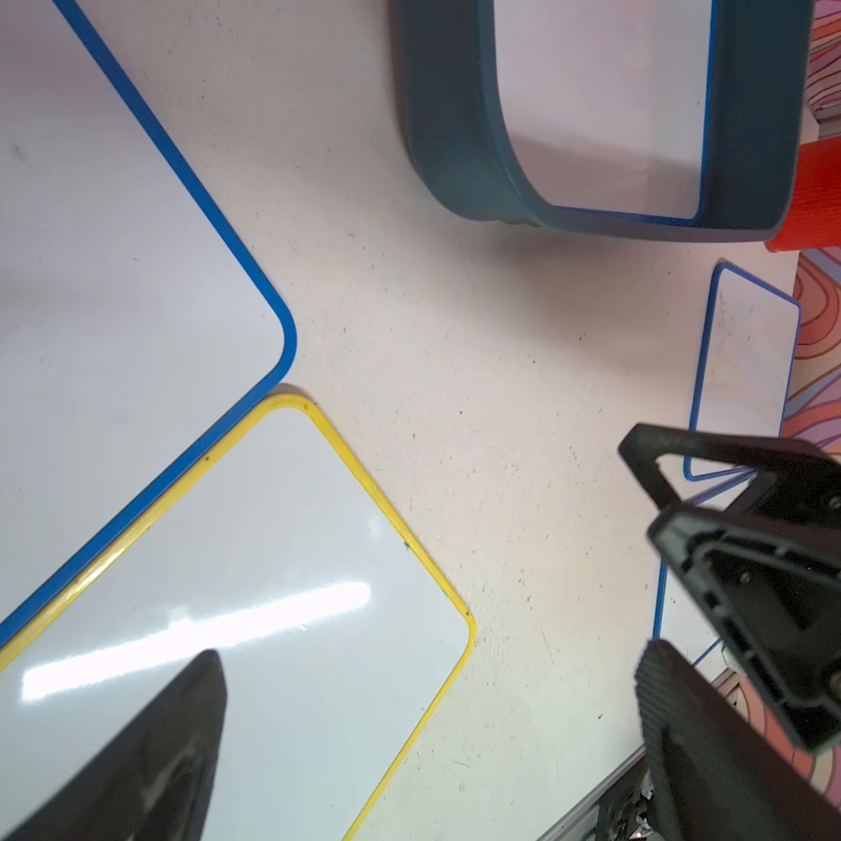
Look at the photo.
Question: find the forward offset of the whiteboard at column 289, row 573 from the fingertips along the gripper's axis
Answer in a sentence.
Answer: Only counting the approach direction, the whiteboard at column 289, row 573 is forward of the fingertip plane by 0.103 m.

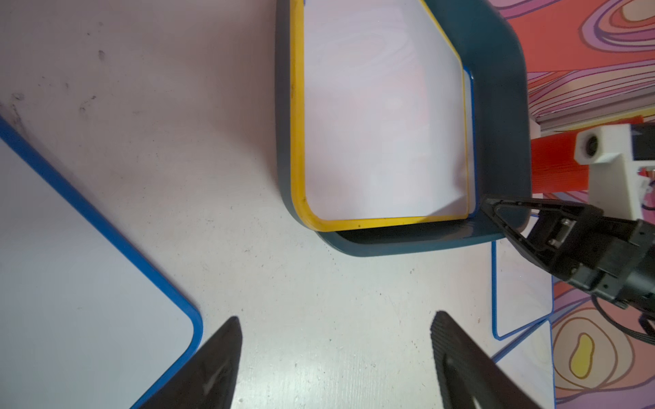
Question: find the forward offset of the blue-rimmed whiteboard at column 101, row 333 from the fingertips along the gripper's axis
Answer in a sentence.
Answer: Only counting the approach direction, the blue-rimmed whiteboard at column 101, row 333 is forward of the fingertip plane by 0.022 m.

